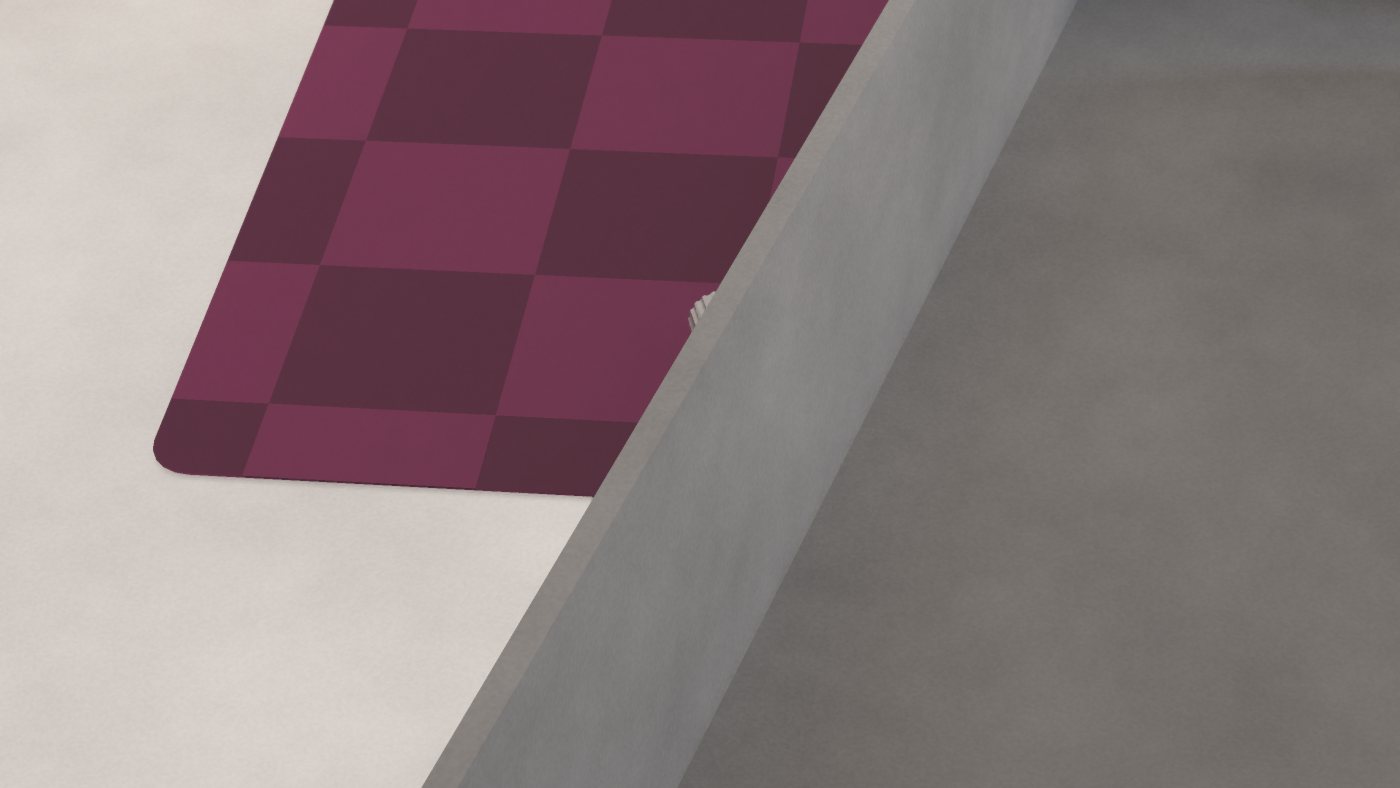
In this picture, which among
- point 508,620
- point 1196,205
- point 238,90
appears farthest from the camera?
point 238,90

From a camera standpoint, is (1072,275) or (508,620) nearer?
(508,620)

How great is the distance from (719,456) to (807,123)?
6.98 inches

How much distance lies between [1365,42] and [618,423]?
19.6 centimetres

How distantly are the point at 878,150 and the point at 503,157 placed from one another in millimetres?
125

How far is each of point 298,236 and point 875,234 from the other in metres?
0.135

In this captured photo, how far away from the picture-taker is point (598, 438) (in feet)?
1.873

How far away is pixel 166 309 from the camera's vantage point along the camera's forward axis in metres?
0.608

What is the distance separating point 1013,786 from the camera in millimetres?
496

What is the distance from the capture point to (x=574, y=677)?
0.438 meters

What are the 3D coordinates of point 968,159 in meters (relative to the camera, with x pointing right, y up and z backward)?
(0.053, 0.046, -0.607)

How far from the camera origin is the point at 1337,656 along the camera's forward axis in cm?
51.6

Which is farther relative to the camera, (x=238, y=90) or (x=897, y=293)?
(x=238, y=90)

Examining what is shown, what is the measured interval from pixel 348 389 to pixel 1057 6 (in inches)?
7.08

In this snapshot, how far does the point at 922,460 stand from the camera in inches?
21.99

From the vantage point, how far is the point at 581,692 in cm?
44.2

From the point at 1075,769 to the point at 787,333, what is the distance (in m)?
0.085

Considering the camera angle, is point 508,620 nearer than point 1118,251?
Yes

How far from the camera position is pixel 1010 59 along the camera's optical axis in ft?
2.050

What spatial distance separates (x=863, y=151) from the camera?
1.742 feet

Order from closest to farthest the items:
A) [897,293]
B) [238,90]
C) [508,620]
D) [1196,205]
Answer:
[508,620] → [897,293] → [1196,205] → [238,90]

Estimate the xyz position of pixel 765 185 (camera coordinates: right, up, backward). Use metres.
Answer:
(0.013, 0.043, -0.631)

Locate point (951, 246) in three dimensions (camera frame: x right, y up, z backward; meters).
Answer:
(0.049, 0.029, -0.607)
